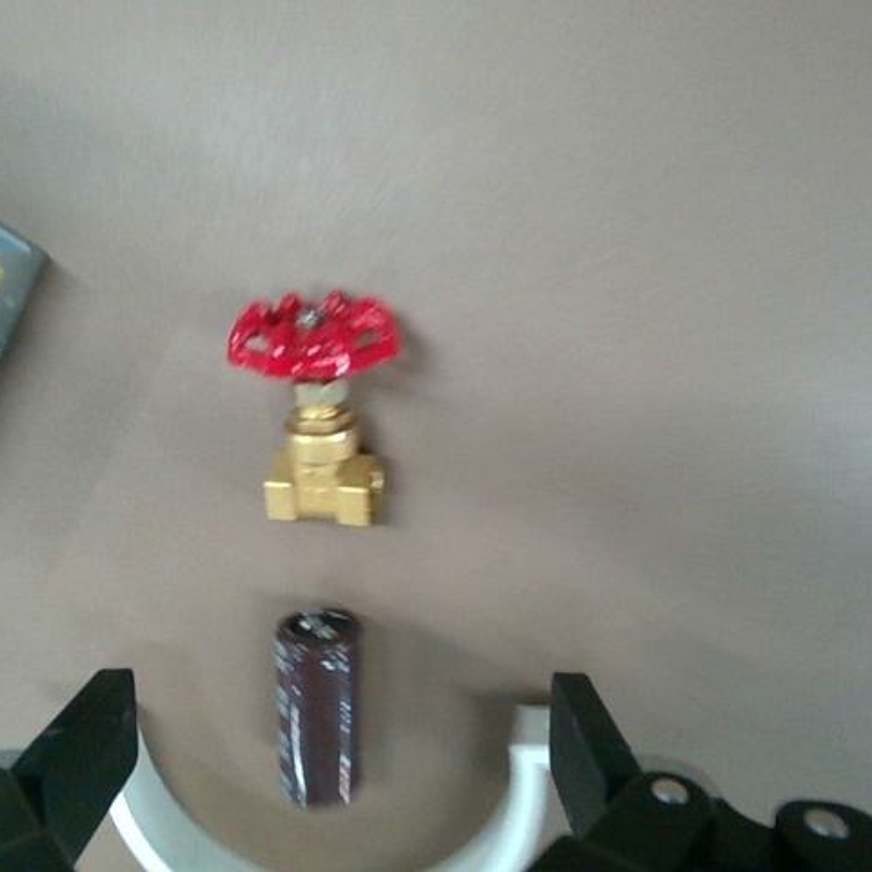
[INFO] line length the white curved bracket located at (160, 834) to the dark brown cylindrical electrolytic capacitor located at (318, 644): 0.11 meters
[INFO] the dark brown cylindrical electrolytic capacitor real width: 0.03 meters
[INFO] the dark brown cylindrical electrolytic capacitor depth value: 0.24 meters
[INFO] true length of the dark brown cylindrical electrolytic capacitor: 0.07 meters
